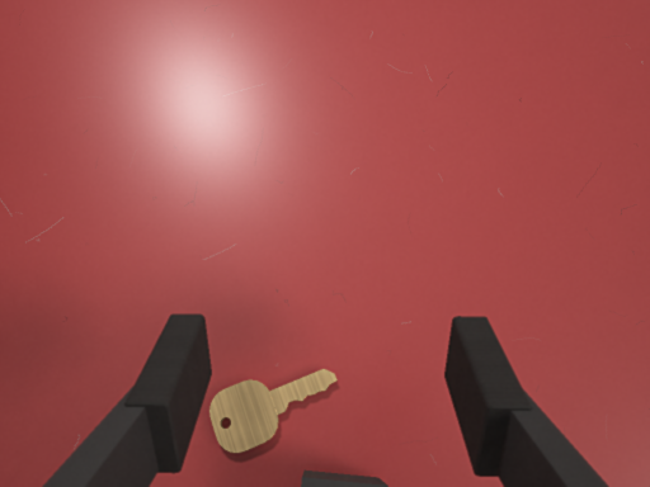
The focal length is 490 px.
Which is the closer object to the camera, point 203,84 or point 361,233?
point 361,233

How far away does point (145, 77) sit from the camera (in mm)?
233

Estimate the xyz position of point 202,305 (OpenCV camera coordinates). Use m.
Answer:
(-0.049, 0.025, 0.194)

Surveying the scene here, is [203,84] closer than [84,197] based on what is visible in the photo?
No

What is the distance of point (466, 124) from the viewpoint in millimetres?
225

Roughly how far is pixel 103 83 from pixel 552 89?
8.48 inches

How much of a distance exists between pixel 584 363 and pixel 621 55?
0.516 ft

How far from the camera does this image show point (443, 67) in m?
0.24

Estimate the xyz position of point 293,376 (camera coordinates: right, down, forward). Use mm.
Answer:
(-12, 50, 184)

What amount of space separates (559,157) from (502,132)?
0.03 meters

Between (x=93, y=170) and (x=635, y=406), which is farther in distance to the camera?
(x=93, y=170)

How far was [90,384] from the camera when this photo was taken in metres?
0.18

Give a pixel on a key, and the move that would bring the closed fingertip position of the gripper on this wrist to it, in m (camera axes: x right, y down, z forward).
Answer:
(259,409), offset (-0.025, 0.031, 0.040)

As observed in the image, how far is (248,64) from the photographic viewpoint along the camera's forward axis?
9.31 inches

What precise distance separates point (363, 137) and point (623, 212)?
11.8cm

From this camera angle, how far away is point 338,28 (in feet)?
0.80

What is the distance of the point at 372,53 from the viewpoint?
0.24 metres

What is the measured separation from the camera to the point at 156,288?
0.20 m
